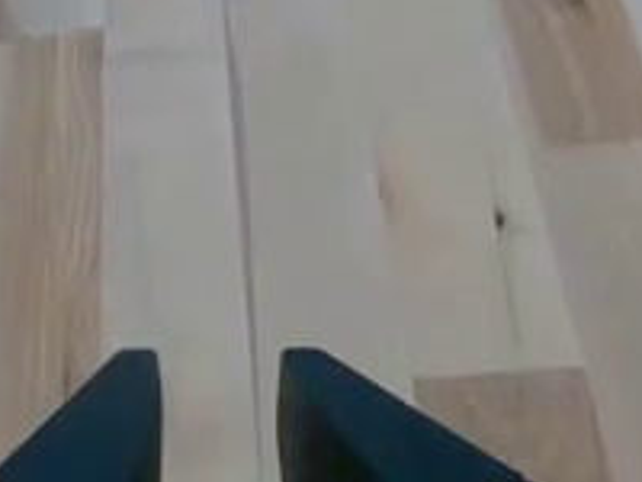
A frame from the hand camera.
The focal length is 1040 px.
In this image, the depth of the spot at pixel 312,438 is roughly 9 cm.
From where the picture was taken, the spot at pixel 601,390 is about 30 cm away.
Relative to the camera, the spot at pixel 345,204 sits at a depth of 33 cm.
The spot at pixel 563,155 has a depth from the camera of 34 cm.
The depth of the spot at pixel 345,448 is 8 cm.
